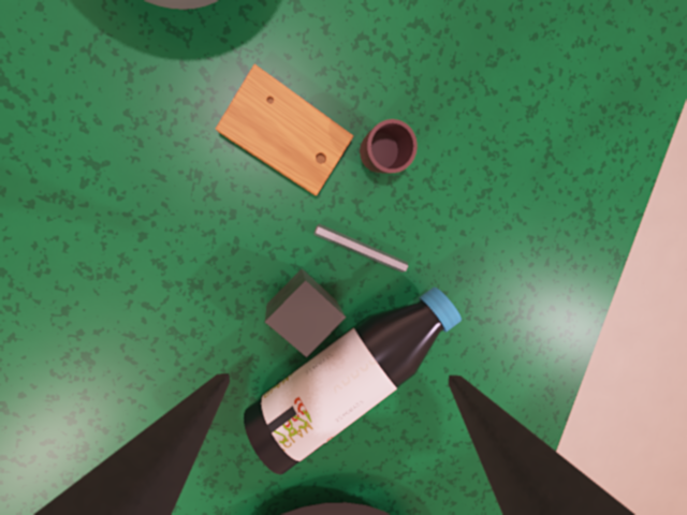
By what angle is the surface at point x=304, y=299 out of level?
About 0 degrees.

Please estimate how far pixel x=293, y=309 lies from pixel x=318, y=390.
About 2.1 inches.

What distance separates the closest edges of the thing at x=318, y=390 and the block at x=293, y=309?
About 0.4 inches.

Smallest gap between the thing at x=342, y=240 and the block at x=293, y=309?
About 1.0 inches.

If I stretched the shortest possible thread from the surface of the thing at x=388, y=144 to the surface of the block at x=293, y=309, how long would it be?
About 3.3 inches.

